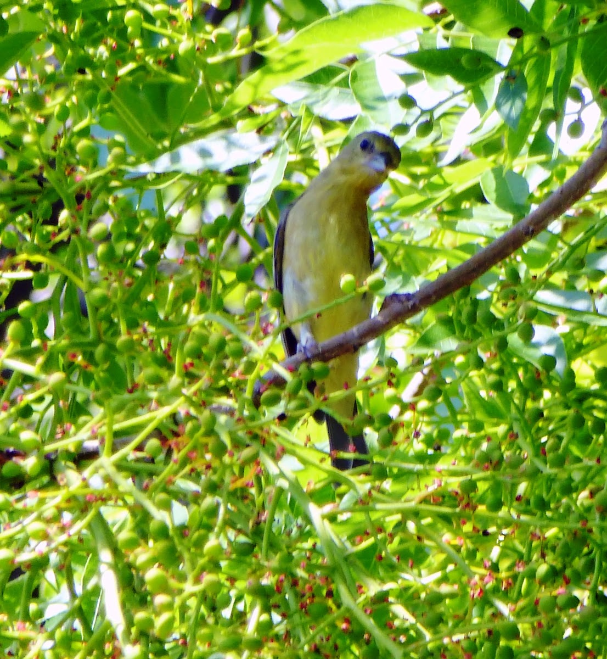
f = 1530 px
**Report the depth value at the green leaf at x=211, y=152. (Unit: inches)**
25.2 in

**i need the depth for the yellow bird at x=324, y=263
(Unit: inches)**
34.9 in

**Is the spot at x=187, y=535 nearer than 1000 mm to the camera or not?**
yep

